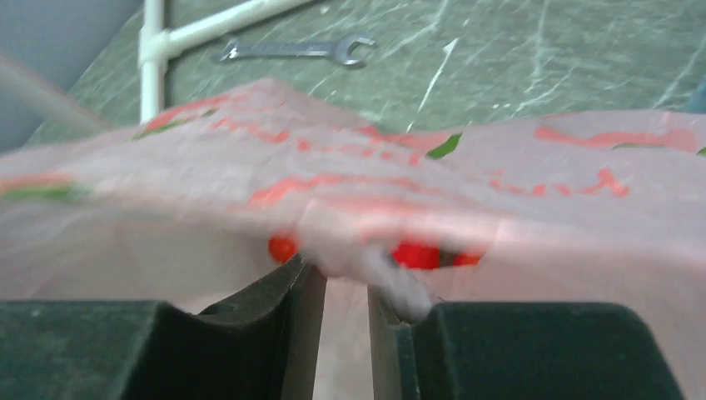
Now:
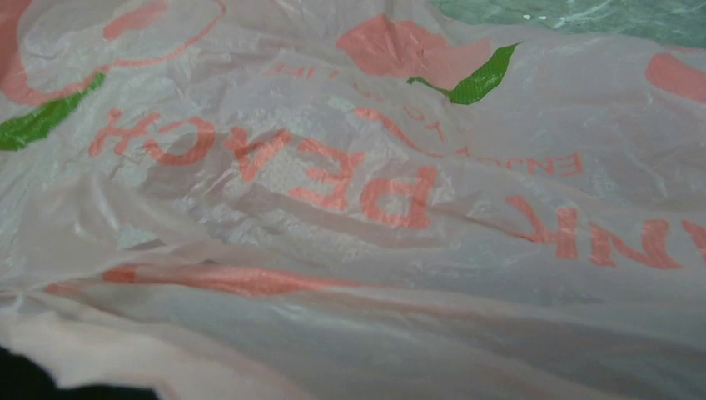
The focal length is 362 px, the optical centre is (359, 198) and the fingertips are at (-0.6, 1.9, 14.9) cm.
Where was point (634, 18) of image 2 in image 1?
[577, 96]
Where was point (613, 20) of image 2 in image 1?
[559, 100]
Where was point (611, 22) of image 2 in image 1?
[558, 102]
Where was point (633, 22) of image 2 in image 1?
[575, 100]
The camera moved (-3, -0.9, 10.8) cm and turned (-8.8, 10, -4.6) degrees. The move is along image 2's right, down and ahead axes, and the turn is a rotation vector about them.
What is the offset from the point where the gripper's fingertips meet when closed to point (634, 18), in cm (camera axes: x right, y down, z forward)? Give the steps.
Same point in image 1: (577, 96)
Lens distortion: small
Without the rotation = (577, 96) rotated by (8.8, -10, 4.6) degrees = (516, 60)
Parallax in x = 516 - 634 = -118 px
Pixels from centre = 516 - 359 = 157 px
Depth = (focal length × move right - pixels from centre × move ahead) / parallax = (362 × (-3) - 157 × 10.8) / (-118) = (-1086 - 1695.6) / (-118) = -2781.6 / (-118) = 23.6 cm
Right of the camera ≈ 18.2 cm
Down from the camera ≈ -11.9 cm
Offset = (right, down, depth) - fingertips = (18.2, -11.9, 23.6) - (-0.6, 1.9, 14.9) = (18.8, -13.8, 8.7) cm
Between the fingers? no
